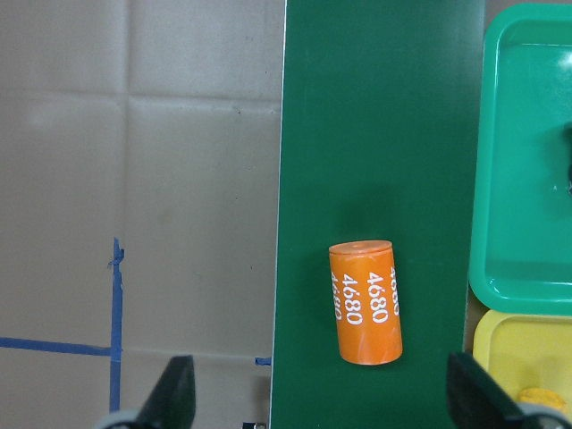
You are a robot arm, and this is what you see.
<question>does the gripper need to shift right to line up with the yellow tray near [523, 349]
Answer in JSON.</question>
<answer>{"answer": true}</answer>
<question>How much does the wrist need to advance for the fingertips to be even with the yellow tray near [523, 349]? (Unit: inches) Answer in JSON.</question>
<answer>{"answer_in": 8.6}</answer>
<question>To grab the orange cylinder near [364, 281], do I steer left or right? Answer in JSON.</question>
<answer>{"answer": "right"}</answer>
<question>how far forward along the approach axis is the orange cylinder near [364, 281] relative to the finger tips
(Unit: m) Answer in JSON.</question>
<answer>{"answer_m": 0.129}</answer>
